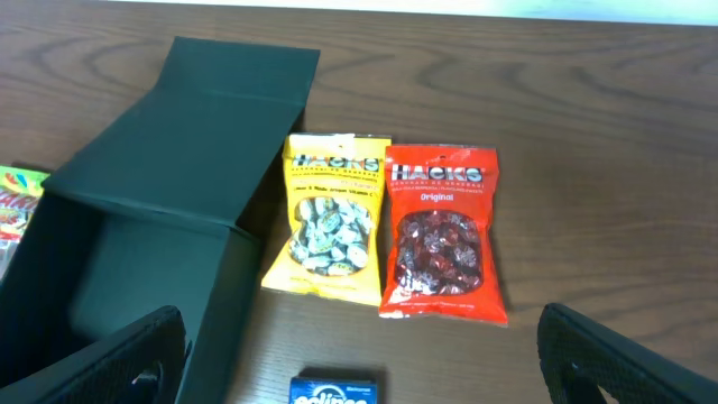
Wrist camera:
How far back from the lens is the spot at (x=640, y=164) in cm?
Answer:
36.1 cm
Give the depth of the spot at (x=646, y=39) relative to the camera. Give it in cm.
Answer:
40.0 cm
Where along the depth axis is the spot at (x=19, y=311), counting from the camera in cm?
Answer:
33.2 cm
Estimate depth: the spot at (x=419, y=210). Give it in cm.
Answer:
34.5 cm
